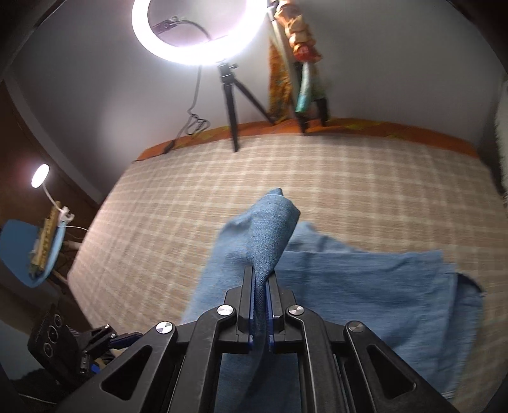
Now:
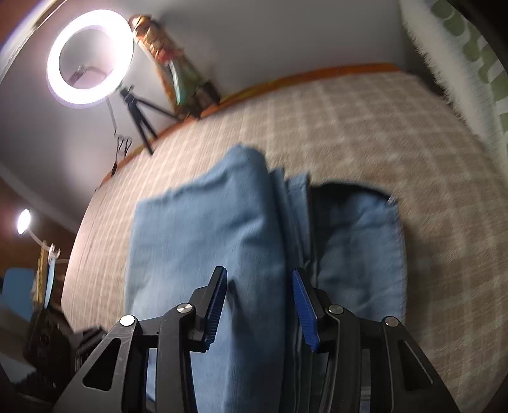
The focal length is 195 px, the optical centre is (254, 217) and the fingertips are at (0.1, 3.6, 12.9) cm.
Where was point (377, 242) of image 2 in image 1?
[468, 314]
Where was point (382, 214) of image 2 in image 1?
[478, 301]
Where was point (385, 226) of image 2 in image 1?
[474, 307]
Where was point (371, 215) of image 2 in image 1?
[472, 299]
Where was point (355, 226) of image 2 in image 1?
[460, 302]
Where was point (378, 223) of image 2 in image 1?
[473, 305]
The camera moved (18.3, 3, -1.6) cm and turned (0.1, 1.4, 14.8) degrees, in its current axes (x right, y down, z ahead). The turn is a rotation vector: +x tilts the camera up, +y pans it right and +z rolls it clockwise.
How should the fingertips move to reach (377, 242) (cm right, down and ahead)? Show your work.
In image 1: (468, 314)
Lens distortion: too large to triangulate
Depth by eye ≈ 11.2 cm
Right of the camera ≈ 8.3 cm
Down from the camera ≈ 1.7 cm
Offset = (right, down, depth) − fingertips = (8.3, 1.7, 11.2) − (0.1, 3.6, 12.9) = (8.2, -1.9, -1.7) cm
Between the fingers? no
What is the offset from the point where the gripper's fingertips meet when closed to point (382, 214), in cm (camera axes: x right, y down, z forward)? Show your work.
In image 1: (478, 301)
Lens distortion: too large to triangulate
Depth by eye ≈ 11.2 cm
Right of the camera ≈ 8.7 cm
Down from the camera ≈ -0.2 cm
Offset = (right, down, depth) − fingertips = (8.7, -0.2, 11.2) − (0.1, 3.6, 12.9) = (8.6, -3.8, -1.7) cm
Between the fingers? no
